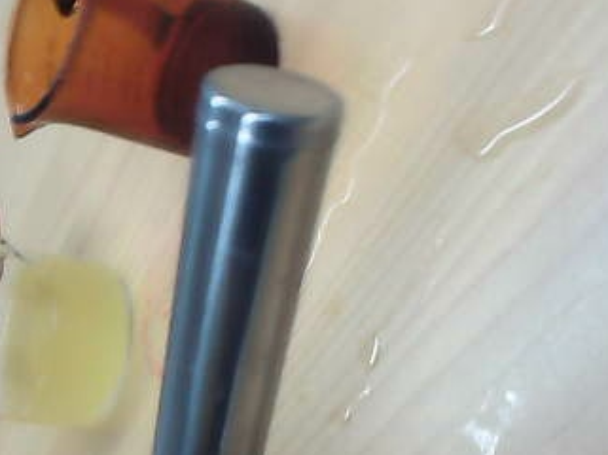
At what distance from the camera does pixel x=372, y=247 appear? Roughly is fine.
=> 0.20 m.
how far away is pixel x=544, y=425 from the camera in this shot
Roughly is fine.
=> 0.16 m.
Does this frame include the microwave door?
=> No.
